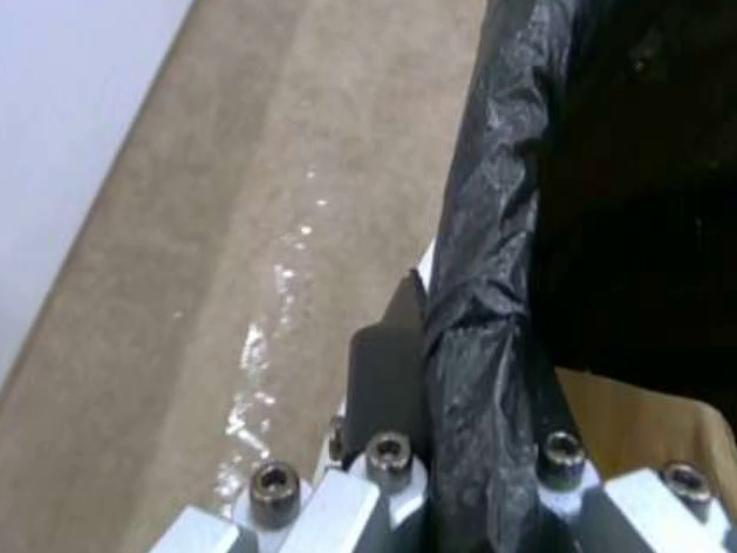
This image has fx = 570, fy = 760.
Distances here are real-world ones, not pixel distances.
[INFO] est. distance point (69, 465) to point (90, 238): 183 mm
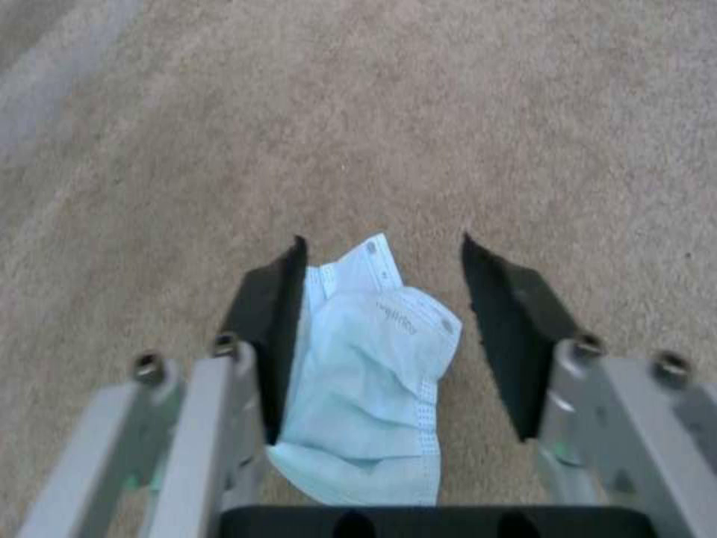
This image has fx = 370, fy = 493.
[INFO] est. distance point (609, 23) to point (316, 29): 215 mm
